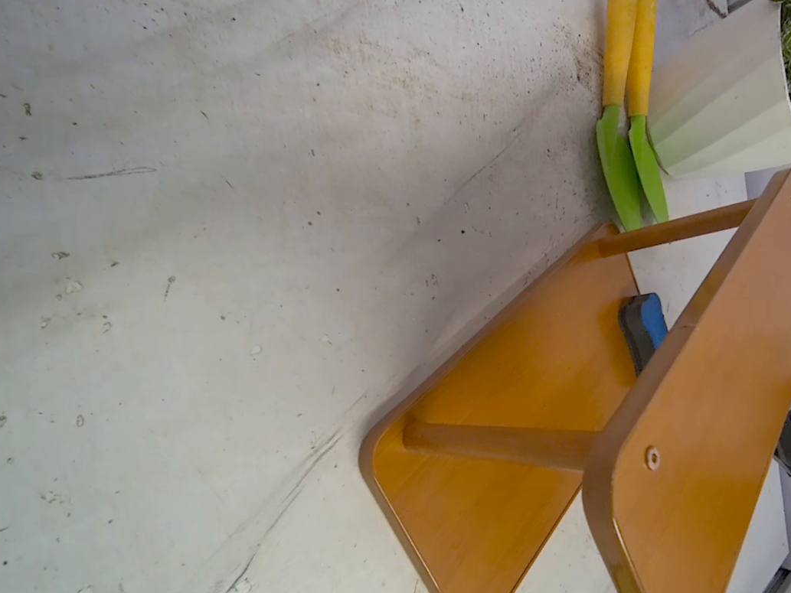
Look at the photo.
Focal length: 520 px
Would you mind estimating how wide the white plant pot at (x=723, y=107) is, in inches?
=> 4.4 inches
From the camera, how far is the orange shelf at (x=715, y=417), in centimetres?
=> 21.6 centimetres
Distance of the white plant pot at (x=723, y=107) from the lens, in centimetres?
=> 43.9 centimetres
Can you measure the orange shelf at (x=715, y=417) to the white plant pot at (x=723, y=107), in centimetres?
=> 33.6 centimetres
